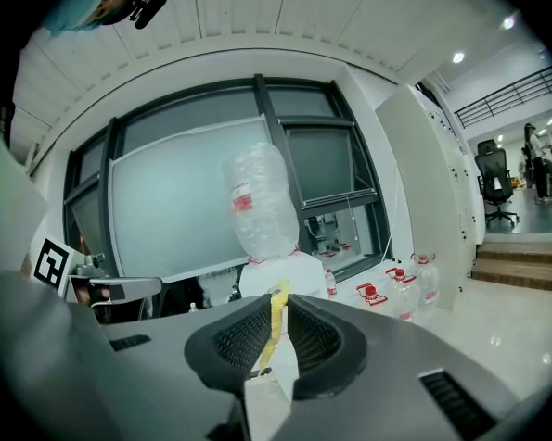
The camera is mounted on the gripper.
Give me the range from the camera to pixel (186, 263).
(A) 3.4 feet (B) 7.0 feet
-> (A) 3.4 feet
Looking at this photo, is pixel (185, 213) or pixel (342, 124) farther from where the picture was taken?
(A) pixel (185, 213) (B) pixel (342, 124)
-> (B) pixel (342, 124)
How far off is pixel (269, 139) from whoever took this picture?
(A) 1.9 feet (B) 0.9 feet (C) 4.0 feet
-> (C) 4.0 feet
2.5 feet — is pixel (233, 279) closer than that to the camera?
(A) No (B) Yes
-> (A) No
